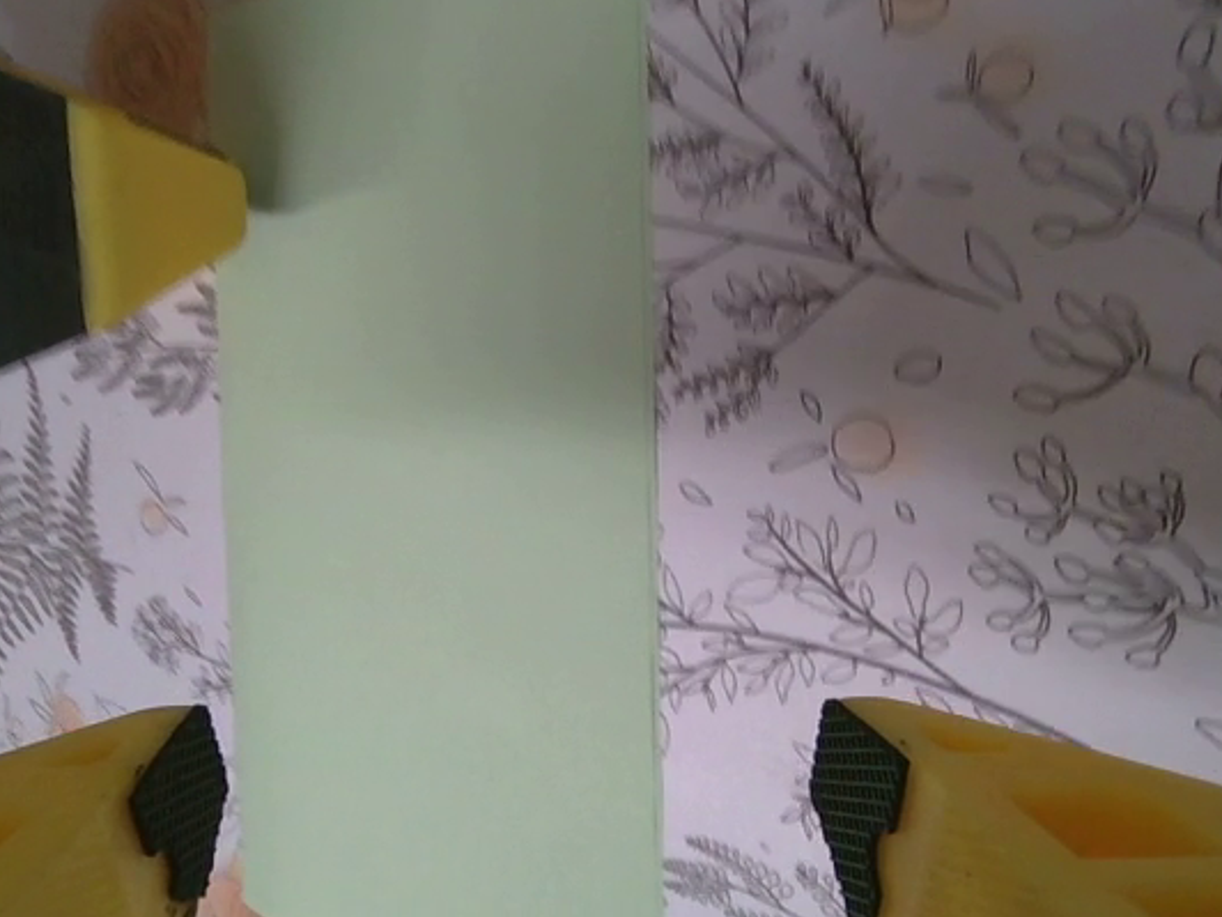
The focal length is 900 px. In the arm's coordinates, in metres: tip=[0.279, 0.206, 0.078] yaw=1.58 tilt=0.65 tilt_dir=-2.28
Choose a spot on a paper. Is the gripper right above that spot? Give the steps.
Paper: pixel (439, 412)
Where the gripper would land: (708, 602)
Offset right in the image ≈ -0.052 m
Offset up in the image ≈ 0.031 m
Image right, in the arm's axes = (cos(yaw), sin(yaw)) = (cos(1.58), sin(1.58)) = (-0.009, 1.000)
Image up, in the arm's axes = (-sin(yaw), cos(yaw)) = (-1.000, -0.009)
Move = offset right · image right + offset up · image up = -0.052 · (-0.009, 1.000) + 0.031 · (-1.000, -0.009) = (-0.031, -0.052) m
New position = tip + move = (0.279, 0.206) + (-0.031, -0.052) = (0.248, 0.154) m
Length of the move = √((-0.031)² + (-0.052)²) = 0.061 m
Lined up (within 0.02 m)? 0.061 ≥ 0.02, so no
